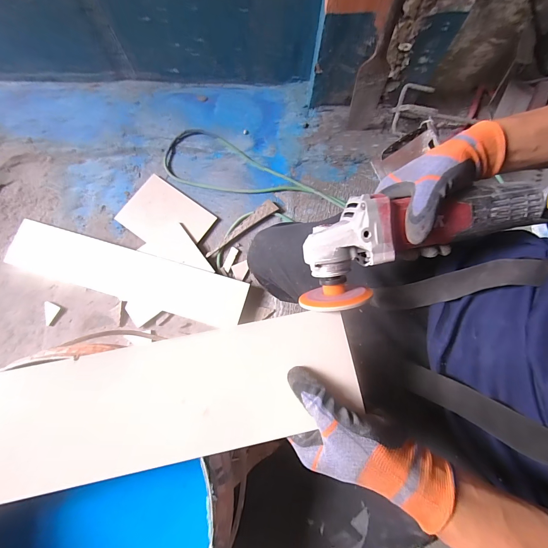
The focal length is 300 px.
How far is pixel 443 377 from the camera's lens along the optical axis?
330mm

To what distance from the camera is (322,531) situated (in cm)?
34.1

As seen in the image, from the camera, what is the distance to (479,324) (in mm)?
319

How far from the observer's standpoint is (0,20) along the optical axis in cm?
58.7

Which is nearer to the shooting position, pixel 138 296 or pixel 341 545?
pixel 341 545

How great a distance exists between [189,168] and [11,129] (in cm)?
42.9

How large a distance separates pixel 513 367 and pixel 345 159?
0.585 meters

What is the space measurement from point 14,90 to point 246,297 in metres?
0.763

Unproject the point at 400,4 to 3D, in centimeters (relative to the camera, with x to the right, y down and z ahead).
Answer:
(22.4, -47.7, 50.4)

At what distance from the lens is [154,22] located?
61.1 centimetres

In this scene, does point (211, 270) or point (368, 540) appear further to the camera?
point (211, 270)

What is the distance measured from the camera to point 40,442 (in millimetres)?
278

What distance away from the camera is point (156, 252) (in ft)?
2.185

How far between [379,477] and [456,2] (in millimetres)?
744

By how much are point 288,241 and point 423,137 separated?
14.99 inches

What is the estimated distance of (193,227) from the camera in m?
0.685

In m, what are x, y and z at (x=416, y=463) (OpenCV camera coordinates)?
(0.117, 0.154, 0.249)

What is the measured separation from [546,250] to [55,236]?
857 mm

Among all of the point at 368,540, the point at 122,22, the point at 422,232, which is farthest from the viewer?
the point at 122,22

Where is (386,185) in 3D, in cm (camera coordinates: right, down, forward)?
(12.1, -9.6, 31.6)

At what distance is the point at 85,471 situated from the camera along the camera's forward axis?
27.0 cm

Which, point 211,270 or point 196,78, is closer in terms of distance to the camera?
point 211,270

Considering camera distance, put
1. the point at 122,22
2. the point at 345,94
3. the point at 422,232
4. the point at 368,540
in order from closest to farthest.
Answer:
the point at 422,232
the point at 368,540
the point at 122,22
the point at 345,94
